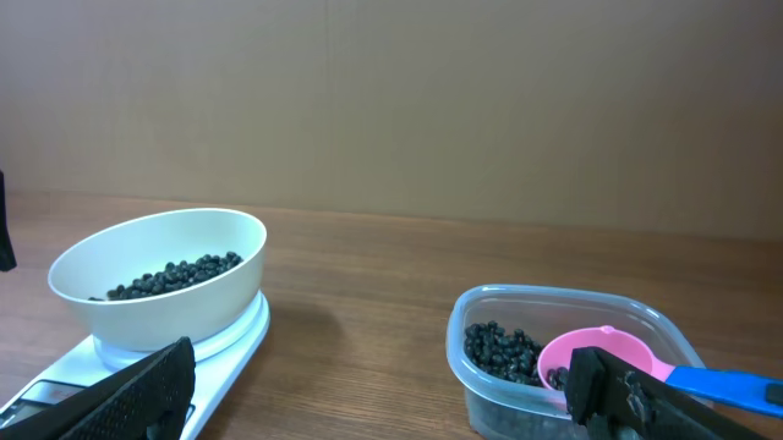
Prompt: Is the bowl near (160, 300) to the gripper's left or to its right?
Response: left

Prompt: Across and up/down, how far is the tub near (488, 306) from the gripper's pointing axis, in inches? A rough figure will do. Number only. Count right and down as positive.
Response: 3, 5

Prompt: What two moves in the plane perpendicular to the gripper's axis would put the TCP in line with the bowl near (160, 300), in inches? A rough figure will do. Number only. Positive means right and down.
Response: -6, 4

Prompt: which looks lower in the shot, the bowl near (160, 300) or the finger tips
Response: The finger tips

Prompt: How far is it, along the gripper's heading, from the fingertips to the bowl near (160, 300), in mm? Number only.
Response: 152

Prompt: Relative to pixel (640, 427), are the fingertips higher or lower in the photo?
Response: Higher

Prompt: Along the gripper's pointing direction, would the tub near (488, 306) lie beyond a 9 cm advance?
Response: Yes

